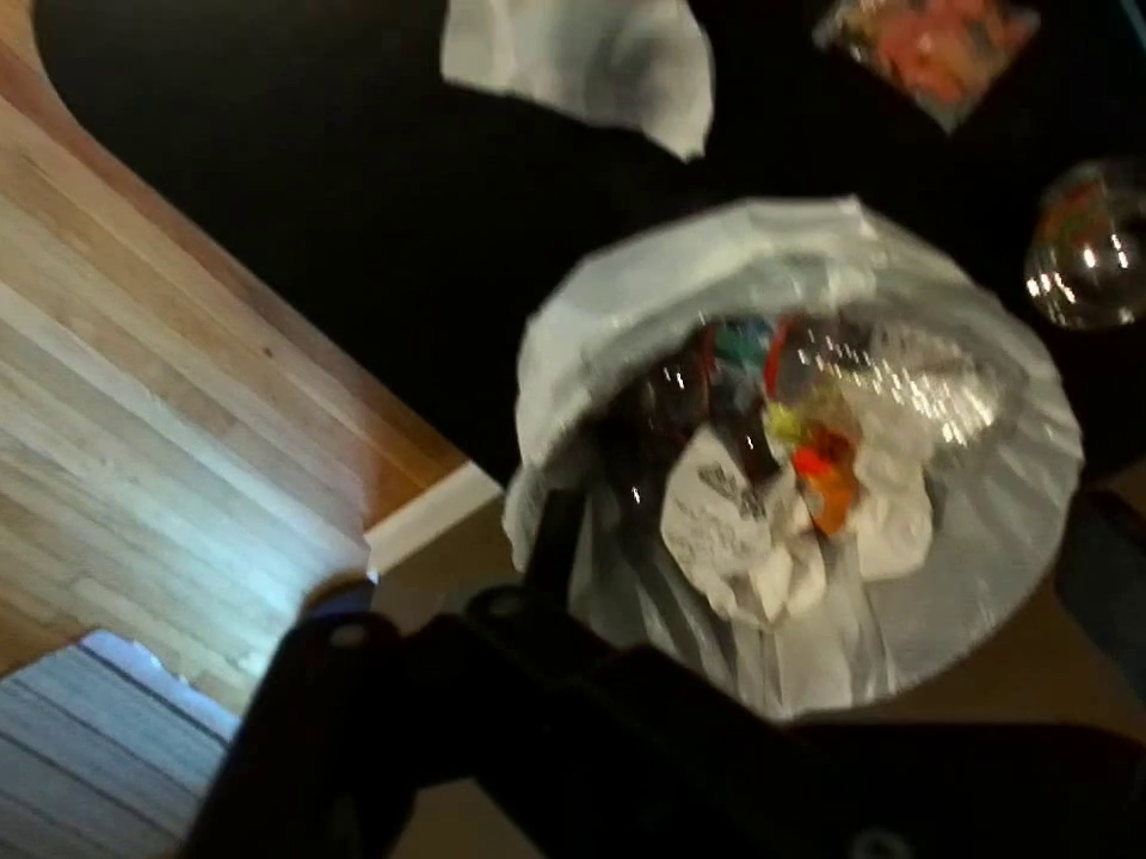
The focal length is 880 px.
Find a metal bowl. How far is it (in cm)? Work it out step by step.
Position in the image: (1116, 245)
Edges: (1092, 331), (1138, 158)
Span in the image = √((1138 - 1092)² + (331 - 158)²) = 179 px
Actual span ≈ 12.3 cm
Distance = focal length × actual span / span in the image = 880 × 12.3 / 179 = 60.5 cm
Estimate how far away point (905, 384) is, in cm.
43.5
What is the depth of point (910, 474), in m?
0.48
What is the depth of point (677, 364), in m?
0.48
